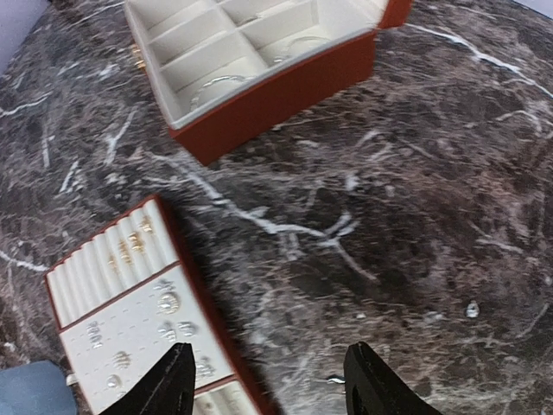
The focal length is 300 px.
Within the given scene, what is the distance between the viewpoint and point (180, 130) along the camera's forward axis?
0.631 ft

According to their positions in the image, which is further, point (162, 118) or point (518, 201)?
point (162, 118)

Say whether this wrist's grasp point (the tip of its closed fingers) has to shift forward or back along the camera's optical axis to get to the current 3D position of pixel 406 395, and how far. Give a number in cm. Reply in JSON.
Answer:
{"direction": "back", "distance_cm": 3.5}

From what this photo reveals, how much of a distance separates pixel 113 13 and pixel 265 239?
16.82 inches

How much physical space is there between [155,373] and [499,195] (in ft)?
0.855

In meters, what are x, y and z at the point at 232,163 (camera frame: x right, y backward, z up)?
(-0.029, -0.243, 0.037)

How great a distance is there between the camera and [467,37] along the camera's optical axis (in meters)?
0.232

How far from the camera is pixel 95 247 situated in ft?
0.739

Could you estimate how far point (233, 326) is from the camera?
210 millimetres

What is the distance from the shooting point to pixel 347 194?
0.718 feet

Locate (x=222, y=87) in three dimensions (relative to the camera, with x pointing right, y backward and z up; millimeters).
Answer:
(-43, -257, 112)

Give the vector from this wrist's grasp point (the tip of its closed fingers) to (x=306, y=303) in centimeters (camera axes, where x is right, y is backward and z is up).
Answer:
(2.7, -11.2, -1.7)

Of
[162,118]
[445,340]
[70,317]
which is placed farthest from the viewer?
[162,118]

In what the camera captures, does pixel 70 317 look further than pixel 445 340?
Yes

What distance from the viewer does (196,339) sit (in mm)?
190

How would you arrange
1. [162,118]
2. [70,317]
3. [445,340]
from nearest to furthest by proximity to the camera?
[445,340], [70,317], [162,118]

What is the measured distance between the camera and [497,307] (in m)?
0.174

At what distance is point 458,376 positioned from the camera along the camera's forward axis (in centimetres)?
16.8

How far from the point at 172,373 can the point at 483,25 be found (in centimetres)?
41.0

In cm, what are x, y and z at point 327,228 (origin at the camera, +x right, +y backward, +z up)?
(4.3, -21.5, -1.5)

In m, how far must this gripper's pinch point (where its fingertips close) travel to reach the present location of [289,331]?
0.116

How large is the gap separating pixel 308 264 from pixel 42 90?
0.458 metres

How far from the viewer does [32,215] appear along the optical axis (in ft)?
0.921

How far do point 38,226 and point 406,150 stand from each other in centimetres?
39.1

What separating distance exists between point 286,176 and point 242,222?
0.163ft

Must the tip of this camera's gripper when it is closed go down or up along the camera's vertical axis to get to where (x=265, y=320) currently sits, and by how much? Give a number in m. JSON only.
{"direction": "down", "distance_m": 0.030}

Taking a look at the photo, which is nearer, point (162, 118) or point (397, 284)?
point (397, 284)
